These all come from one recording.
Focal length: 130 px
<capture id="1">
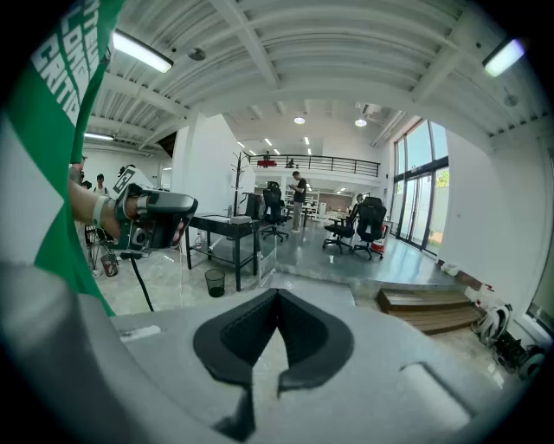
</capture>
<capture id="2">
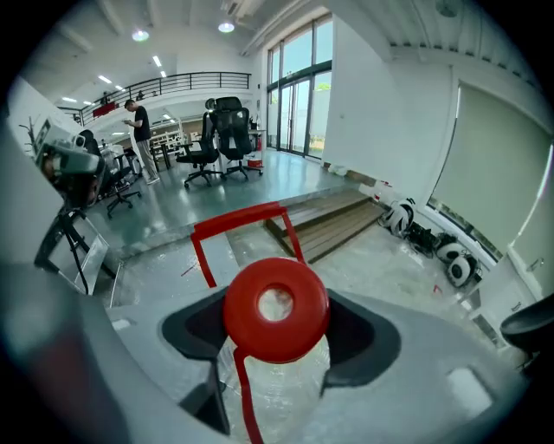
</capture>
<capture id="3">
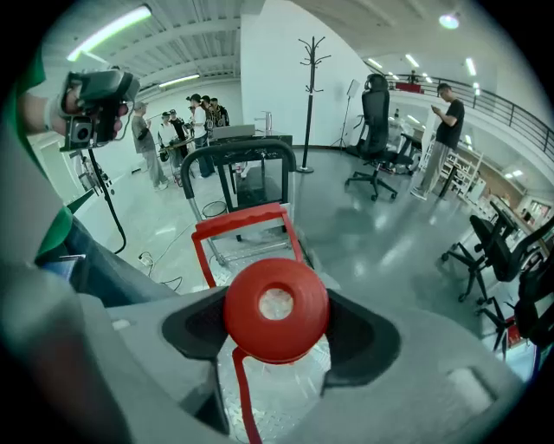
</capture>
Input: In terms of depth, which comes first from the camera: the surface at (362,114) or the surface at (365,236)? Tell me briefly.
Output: The surface at (365,236), by the look of it.
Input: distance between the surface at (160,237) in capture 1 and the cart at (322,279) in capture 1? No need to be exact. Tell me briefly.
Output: Close to 1.8 meters.
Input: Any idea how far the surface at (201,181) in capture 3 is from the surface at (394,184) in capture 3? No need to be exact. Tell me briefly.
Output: roughly 3.4 meters
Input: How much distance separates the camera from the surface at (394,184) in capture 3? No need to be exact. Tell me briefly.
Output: Roughly 1.7 meters from the viewpoint.
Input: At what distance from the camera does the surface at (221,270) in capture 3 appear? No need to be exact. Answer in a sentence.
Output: The surface at (221,270) in capture 3 sits about 0.8 meters away.
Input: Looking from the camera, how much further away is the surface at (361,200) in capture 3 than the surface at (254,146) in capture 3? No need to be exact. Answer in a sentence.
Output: The surface at (361,200) in capture 3 is 0.7 meters farther back.
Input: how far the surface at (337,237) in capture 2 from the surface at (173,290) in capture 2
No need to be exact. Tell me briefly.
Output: Best guess: 1.4 meters.
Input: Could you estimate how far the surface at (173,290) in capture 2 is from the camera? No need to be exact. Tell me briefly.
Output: Estimated at 0.7 meters.
